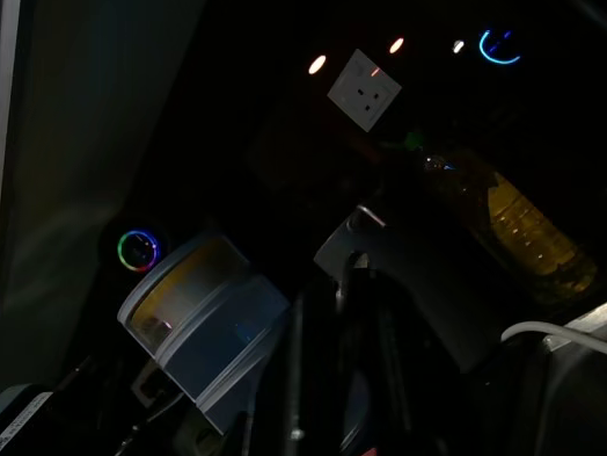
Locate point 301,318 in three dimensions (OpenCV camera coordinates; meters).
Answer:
(0.000, 0.016, 0.083)

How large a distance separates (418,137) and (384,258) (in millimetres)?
151

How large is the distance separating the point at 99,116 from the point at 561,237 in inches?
24.15

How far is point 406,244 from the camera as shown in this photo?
0.575m

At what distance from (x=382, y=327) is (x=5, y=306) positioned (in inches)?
37.48

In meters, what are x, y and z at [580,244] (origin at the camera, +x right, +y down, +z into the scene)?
(0.317, 0.018, 0.523)

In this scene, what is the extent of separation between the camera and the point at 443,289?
1.842ft

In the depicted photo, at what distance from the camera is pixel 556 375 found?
469 millimetres

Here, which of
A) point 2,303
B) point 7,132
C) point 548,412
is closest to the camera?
point 548,412

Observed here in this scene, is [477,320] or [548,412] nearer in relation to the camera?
[548,412]

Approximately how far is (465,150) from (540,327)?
213mm

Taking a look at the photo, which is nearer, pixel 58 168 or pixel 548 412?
pixel 548 412

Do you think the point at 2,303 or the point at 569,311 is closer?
the point at 569,311

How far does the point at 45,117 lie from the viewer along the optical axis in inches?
22.38

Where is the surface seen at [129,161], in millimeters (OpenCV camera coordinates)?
(-307, -116, 817)

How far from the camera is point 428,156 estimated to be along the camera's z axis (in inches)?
21.53

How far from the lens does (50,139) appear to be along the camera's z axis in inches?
23.94

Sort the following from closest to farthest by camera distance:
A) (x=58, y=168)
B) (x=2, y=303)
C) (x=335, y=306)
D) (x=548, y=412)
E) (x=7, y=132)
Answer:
(x=335, y=306) → (x=548, y=412) → (x=7, y=132) → (x=58, y=168) → (x=2, y=303)

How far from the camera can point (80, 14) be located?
49.0cm

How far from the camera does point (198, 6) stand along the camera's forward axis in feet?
2.153

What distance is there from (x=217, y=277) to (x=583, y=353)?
0.425 metres

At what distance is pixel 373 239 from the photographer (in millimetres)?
573

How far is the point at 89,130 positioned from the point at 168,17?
0.194 meters
